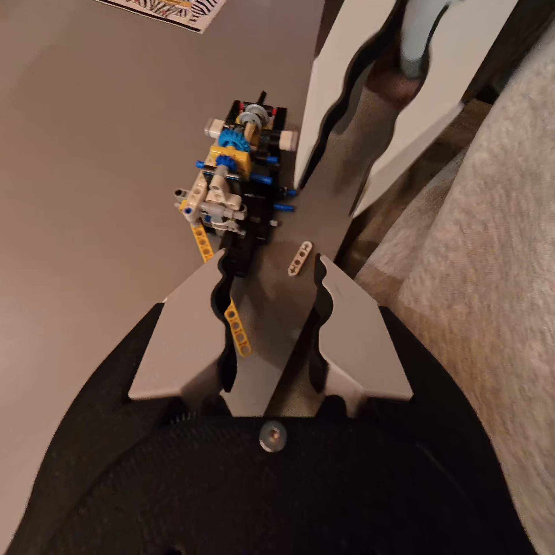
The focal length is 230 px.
**Question:** How far away from the viewer does the point at (14, 383) sit (cm)? Format: JSON
**Answer:** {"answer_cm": 16.3}

**Question:** Checking: how far is the point at (16, 344) from my camera right now (cm)? Format: JSON
**Answer:** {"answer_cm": 17.0}

**Question:** Tell me the distance between the camera and the point at (140, 316). In cm, please. Format: JSON
**Answer:** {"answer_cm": 17.7}

**Question:** Guess how far the point at (244, 325) is from the lens. In cm, please. Format: JSON
**Answer:** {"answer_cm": 17.5}

**Question:** How far back from the lens is the point at (333, 278) (cm)? Format: JSON
**Answer:** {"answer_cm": 10.9}

